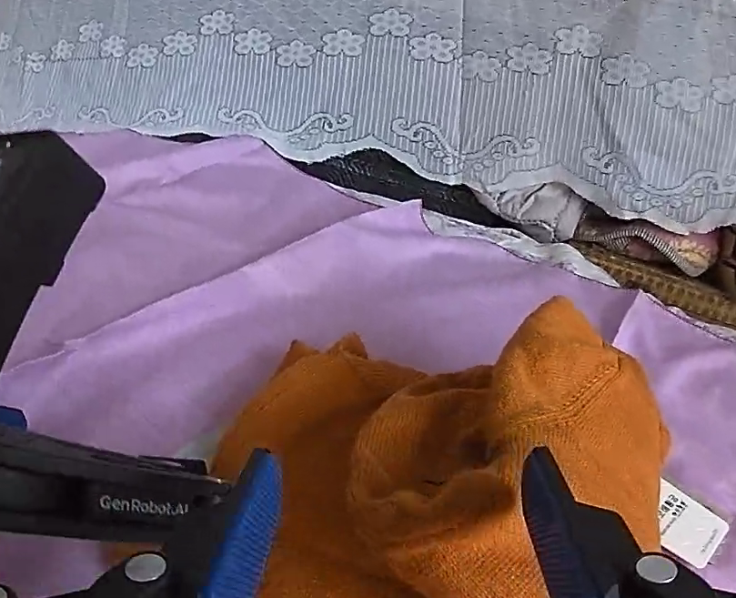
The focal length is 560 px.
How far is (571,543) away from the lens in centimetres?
8.3

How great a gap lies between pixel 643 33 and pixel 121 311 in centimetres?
55.0

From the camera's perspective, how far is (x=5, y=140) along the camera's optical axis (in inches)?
5.19

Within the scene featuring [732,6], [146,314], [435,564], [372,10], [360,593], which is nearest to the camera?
[435,564]

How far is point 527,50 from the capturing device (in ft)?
1.832

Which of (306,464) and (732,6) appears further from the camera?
(732,6)

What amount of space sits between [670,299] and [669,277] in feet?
0.112

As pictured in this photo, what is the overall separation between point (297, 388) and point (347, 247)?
21.1 cm

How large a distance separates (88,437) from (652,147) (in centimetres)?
55.5

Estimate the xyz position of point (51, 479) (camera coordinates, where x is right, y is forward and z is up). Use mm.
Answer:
(-76, 113, -42)

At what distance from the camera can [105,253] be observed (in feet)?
1.296

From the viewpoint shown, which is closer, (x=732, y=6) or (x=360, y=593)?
(x=360, y=593)

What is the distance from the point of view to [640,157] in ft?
1.713

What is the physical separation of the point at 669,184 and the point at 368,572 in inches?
19.93

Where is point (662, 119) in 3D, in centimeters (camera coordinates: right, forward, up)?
(30.1, 50.1, 18.9)

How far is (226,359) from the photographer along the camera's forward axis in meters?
0.318

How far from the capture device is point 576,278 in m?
0.469

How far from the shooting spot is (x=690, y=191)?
1.667 feet

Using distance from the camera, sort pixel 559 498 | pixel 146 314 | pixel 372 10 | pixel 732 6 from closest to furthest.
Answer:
pixel 559 498, pixel 146 314, pixel 732 6, pixel 372 10

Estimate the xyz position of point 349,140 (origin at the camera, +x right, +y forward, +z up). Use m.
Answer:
(-0.023, 0.663, 0.192)

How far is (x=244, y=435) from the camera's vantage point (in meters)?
0.225

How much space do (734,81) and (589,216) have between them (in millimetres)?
235
